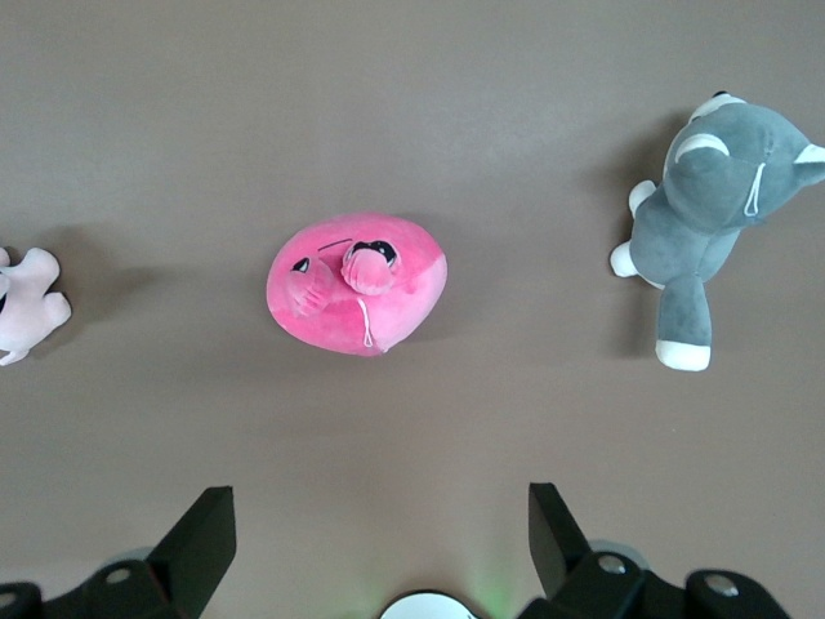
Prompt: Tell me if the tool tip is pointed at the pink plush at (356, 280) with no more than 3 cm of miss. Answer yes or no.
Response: no

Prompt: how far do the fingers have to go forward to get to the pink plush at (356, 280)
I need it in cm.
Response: That'd be 26.6 cm.

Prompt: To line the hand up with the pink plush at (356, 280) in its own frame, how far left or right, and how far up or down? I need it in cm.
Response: Go 3.6 cm left and 5.6 cm up.

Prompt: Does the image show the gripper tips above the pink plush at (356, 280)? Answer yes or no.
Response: No.

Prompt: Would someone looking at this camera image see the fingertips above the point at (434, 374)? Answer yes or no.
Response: No.

